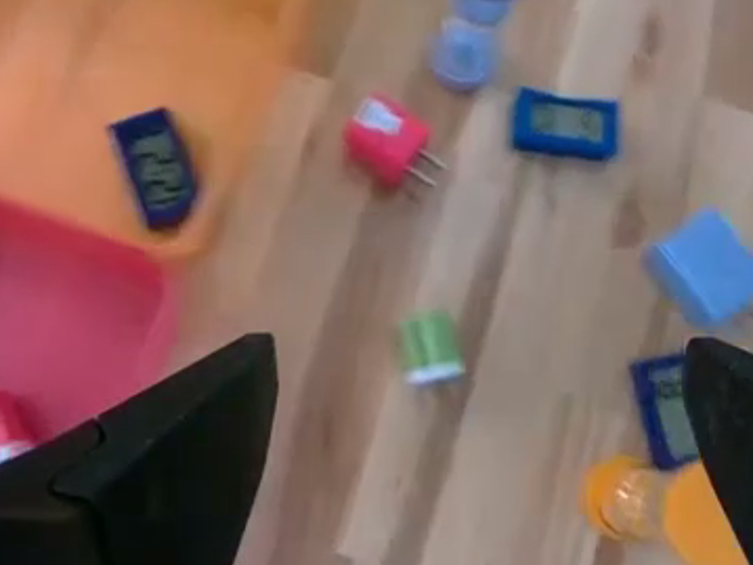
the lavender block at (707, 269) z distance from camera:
37.6 cm
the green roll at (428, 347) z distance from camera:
34.6 cm
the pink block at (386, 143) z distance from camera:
36.5 cm
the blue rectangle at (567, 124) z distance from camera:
40.4 cm
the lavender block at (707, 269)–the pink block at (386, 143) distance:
19.0 cm
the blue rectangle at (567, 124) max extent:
6.6 cm
